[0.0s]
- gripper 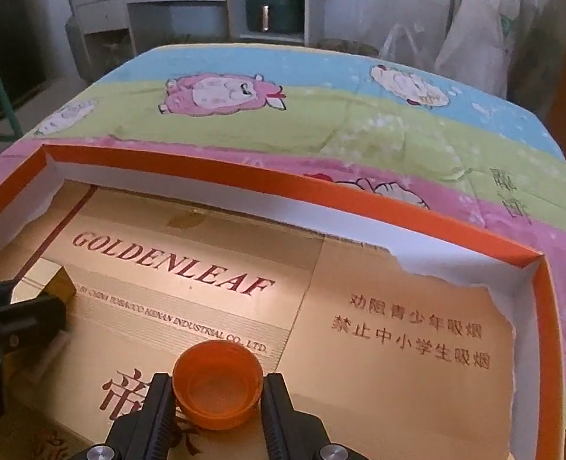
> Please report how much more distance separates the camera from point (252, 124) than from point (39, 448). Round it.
18 centimetres
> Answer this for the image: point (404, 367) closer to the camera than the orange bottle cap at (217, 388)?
No
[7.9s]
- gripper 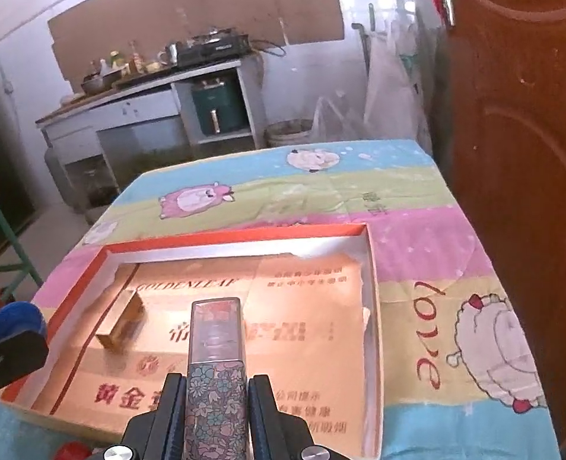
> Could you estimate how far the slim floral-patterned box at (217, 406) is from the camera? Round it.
11 centimetres
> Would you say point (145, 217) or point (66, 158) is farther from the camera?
Point (66, 158)
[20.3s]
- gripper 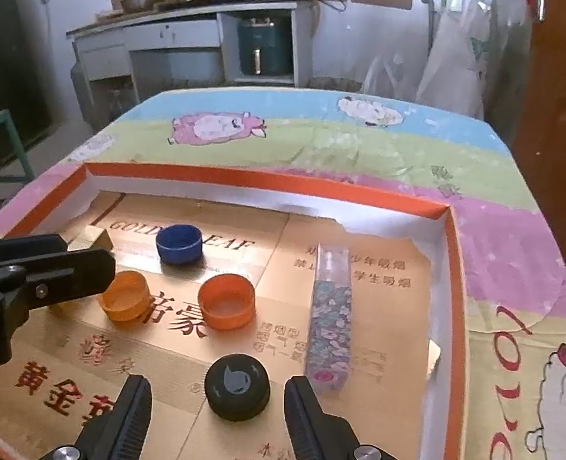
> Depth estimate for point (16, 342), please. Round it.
17 centimetres
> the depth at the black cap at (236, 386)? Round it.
15 centimetres
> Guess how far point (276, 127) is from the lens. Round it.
41 centimetres
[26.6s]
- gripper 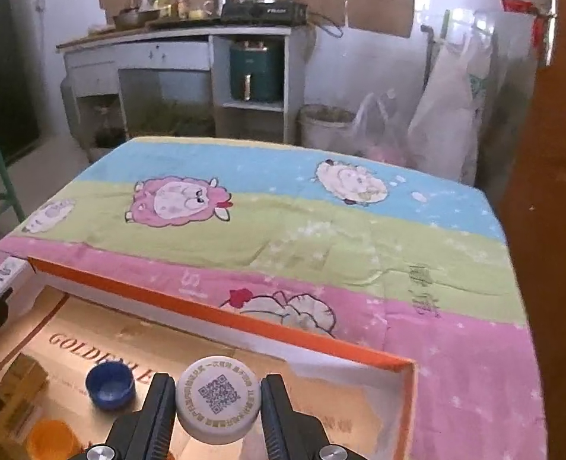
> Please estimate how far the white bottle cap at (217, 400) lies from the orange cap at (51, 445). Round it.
13 centimetres
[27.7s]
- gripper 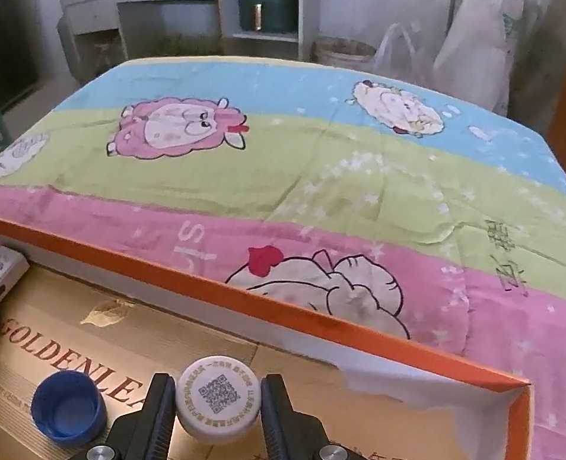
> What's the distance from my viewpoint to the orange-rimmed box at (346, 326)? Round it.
12 centimetres
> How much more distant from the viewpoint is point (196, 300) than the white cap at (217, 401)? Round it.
4 centimetres
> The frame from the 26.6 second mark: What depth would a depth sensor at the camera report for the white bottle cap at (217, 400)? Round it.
11 centimetres
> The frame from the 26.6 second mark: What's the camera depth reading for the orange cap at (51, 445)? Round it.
15 centimetres
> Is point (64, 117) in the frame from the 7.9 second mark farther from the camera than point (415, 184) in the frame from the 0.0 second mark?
Yes
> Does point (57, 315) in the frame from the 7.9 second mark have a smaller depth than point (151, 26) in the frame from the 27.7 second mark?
Yes
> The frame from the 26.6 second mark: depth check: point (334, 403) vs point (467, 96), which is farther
Point (467, 96)
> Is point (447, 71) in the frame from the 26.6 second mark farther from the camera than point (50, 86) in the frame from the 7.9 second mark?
No
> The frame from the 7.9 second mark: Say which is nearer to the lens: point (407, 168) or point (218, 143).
Point (407, 168)
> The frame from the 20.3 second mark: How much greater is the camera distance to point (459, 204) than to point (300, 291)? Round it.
9 centimetres
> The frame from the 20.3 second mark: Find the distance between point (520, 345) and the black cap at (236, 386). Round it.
17 centimetres
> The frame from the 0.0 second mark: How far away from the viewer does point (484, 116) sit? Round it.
34 centimetres
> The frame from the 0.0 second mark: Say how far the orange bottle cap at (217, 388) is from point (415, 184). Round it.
18 centimetres
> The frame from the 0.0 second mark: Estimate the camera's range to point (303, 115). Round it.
29 centimetres
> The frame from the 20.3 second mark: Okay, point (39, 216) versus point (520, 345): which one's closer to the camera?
Point (520, 345)
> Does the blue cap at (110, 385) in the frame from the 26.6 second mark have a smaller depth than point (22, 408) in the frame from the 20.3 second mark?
No
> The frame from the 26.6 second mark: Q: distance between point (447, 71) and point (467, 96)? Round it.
15 centimetres
